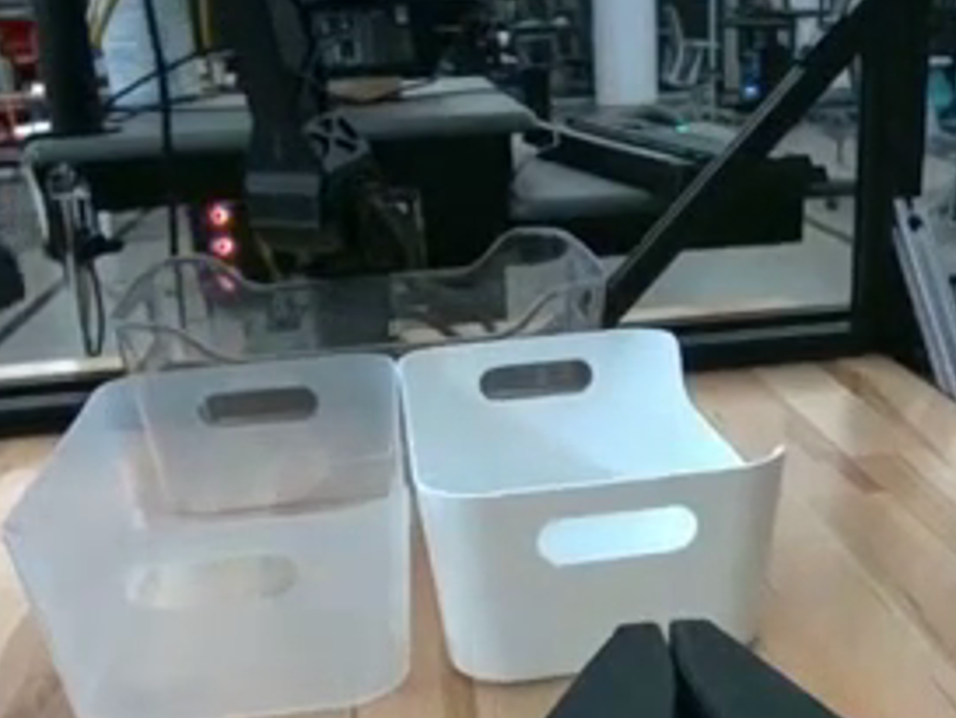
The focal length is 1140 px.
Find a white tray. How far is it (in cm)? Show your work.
Pixel: (586, 492)
Opposite edges: (420, 522), (778, 477)
Size in the image = sqrt((778 - 420)^2 + (522 - 477)^2) = 361 px
Physical size ≈ 12.8 cm
Distance = focal length * physical size / size in the image = 1140 * 12.8 / 361 = 40.4 cm
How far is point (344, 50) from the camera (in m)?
1.230
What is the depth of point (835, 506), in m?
0.567
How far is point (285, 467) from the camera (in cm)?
58.3
